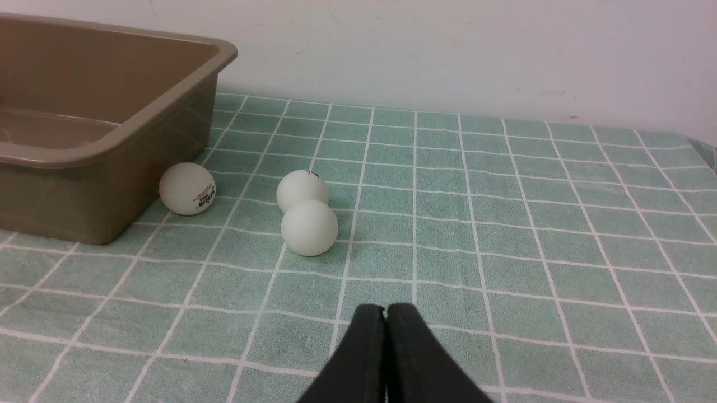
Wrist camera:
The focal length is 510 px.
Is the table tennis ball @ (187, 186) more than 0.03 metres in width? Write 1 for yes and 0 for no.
1
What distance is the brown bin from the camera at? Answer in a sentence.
Seen from the camera, the brown bin lies at a depth of 0.478 metres.
